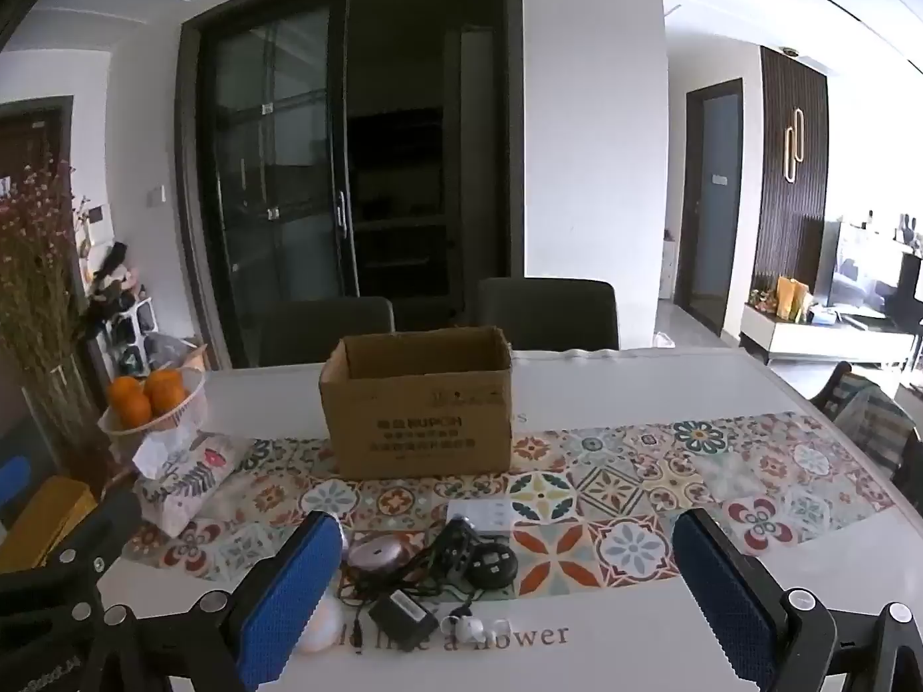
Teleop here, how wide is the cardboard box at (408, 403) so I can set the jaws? About 9.0 inches
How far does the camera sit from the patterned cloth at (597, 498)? About 19.6 inches
